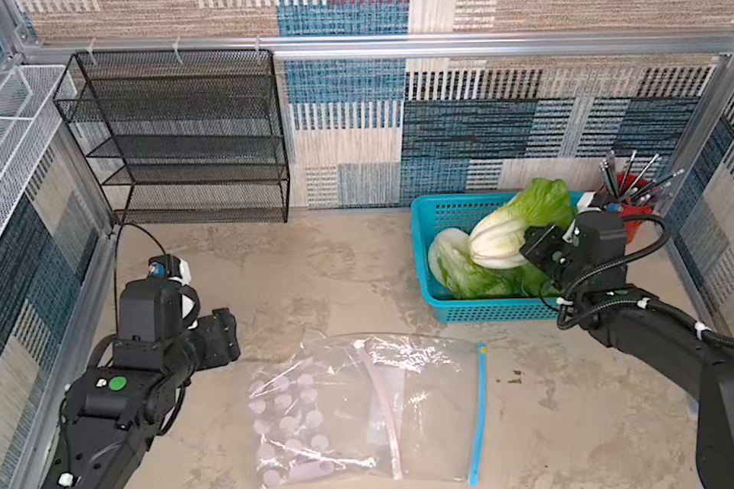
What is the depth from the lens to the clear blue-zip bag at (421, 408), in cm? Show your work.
Edge pixels: (418, 481), (424, 335)
True size: about 24.5 cm
Apparent size = sqrt((424 - 418)^2 + (481 - 335)^2) = 146 px
Focal length: about 580 px
Distance = focal length * true size / apparent size = 580 * 24.5 / 146 = 97.3 cm
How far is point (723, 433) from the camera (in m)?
0.49
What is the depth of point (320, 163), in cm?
118.0
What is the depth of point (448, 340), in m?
1.02
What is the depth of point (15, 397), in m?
0.94
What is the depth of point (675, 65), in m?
1.02
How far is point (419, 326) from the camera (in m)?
1.05
